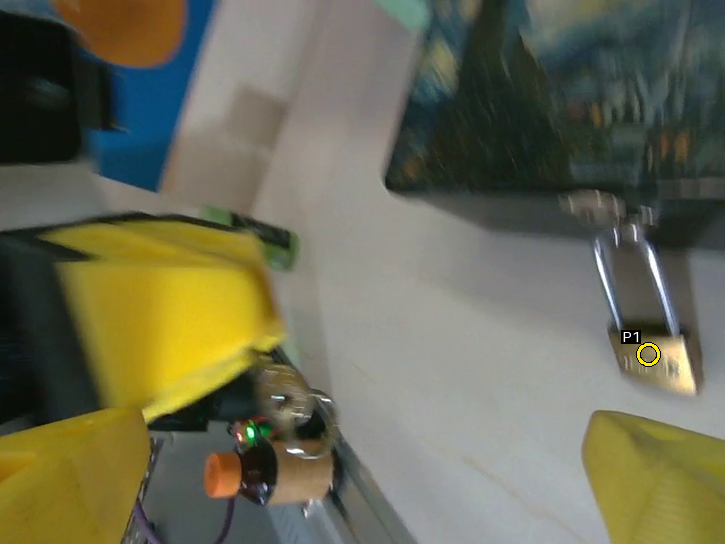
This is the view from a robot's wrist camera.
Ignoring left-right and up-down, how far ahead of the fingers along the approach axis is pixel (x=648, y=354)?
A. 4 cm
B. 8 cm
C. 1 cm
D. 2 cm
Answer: B.
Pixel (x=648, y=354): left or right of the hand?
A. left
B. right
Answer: B.
